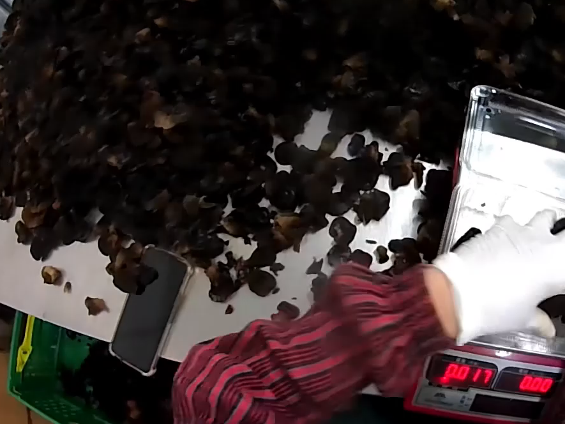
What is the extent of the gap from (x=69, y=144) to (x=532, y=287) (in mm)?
576

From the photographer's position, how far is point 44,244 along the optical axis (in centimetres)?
57.8

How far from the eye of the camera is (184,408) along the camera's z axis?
274 mm

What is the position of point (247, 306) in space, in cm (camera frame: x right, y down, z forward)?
(-4.6, 11.8, 48.1)

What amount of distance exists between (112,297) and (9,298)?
0.873ft

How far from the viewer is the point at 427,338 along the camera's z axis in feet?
0.745

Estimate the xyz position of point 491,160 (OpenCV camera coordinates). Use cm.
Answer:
(21.3, -5.6, 36.1)

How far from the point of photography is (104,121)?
49.2 centimetres

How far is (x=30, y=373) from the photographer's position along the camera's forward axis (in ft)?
3.015

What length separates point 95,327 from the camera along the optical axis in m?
0.529

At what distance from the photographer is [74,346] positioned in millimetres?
1032

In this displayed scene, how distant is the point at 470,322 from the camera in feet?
0.724

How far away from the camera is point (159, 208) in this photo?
515 millimetres

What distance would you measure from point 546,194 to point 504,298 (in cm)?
19.1

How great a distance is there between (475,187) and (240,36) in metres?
0.357

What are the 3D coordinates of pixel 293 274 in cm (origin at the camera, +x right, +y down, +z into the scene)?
(1.3, 7.7, 48.5)
